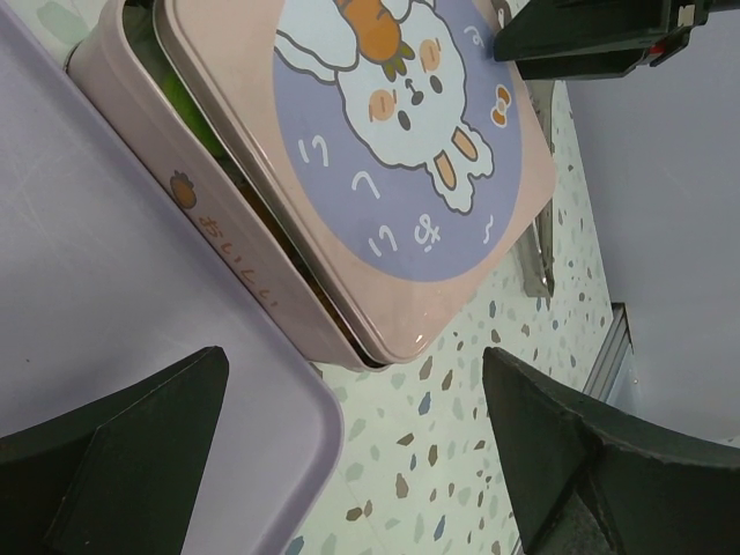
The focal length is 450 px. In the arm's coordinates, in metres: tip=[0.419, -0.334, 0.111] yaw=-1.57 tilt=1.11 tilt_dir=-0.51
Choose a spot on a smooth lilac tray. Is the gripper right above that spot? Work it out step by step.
Smooth lilac tray: pixel (113, 289)
Spot straight below the gripper: (218, 339)
Error right in the image ≈ -0.046 m
Error up in the image ≈ 0.022 m
Image right, in the arm's axes = (cos(yaw), sin(yaw)) = (cos(-1.57), sin(-1.57)) = (0.001, -1.000)
Image up, in the arm's axes = (-sin(yaw), cos(yaw)) = (1.000, 0.001)
Move = error right * image right + error up * image up = -0.046 * (0.001, -1.000) + 0.022 * (1.000, 0.001) = (0.022, 0.046) m
New position = tip + move = (0.419, -0.334) + (0.022, 0.046) = (0.441, -0.288) m
Length of the move = sqrt(0.022^2 + 0.046^2) = 0.051 m
Lined up (within 0.02 m)? 0.051 >= 0.02, so no
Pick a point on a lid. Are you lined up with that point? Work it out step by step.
Lid: pixel (368, 115)
Spot straight below the gripper: (218, 339)
Error right in the image ≈ 0.037 m
Error up in the image ≈ 0.102 m
Image right, in the arm's axes = (cos(yaw), sin(yaw)) = (cos(-1.57), sin(-1.57)) = (0.001, -1.000)
Image up, in the arm's axes = (-sin(yaw), cos(yaw)) = (1.000, 0.001)
Move = error right * image right + error up * image up = 0.037 * (0.001, -1.000) + 0.102 * (1.000, 0.001) = (0.102, -0.037) m
New position = tip + move = (0.419, -0.334) + (0.102, -0.037) = (0.521, -0.371) m
Length of the move = sqrt(0.102^2 + (-0.037)^2) = 0.109 m
Lined up (within 0.02 m)? 0.109 >= 0.02, so no
